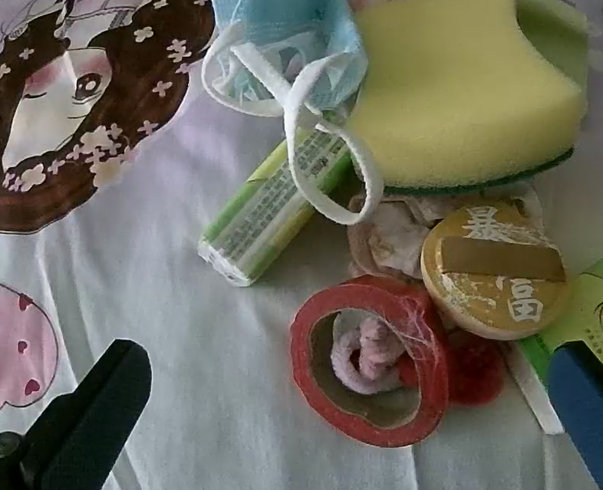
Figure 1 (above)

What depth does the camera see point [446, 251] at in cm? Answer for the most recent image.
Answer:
14.1 cm.
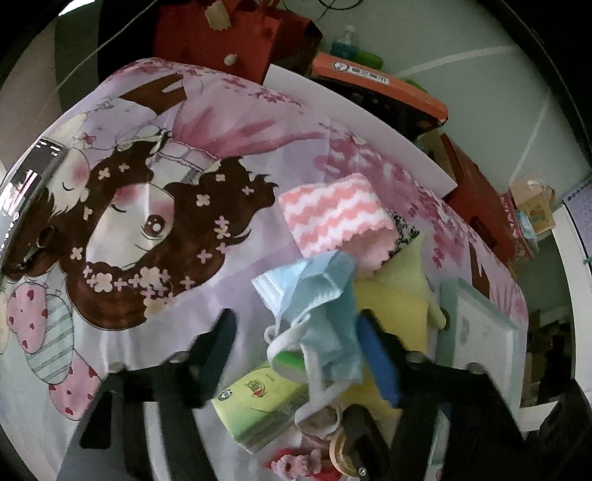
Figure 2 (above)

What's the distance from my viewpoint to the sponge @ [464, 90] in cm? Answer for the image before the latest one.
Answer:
13.3 cm.
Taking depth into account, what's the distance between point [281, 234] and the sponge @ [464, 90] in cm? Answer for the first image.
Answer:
7.2 cm.
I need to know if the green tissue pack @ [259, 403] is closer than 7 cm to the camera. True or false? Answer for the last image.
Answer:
False.
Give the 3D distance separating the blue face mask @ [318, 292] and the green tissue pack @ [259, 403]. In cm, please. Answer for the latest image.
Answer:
6.9 cm.
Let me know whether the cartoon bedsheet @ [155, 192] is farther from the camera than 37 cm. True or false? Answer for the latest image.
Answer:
False.
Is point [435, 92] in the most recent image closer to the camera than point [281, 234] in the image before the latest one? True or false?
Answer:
False.
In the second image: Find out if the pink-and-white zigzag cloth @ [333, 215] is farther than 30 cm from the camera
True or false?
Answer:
False.
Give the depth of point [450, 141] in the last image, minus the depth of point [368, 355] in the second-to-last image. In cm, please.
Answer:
32.4 cm.
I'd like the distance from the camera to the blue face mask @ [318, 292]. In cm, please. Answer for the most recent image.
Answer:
9.8 cm.
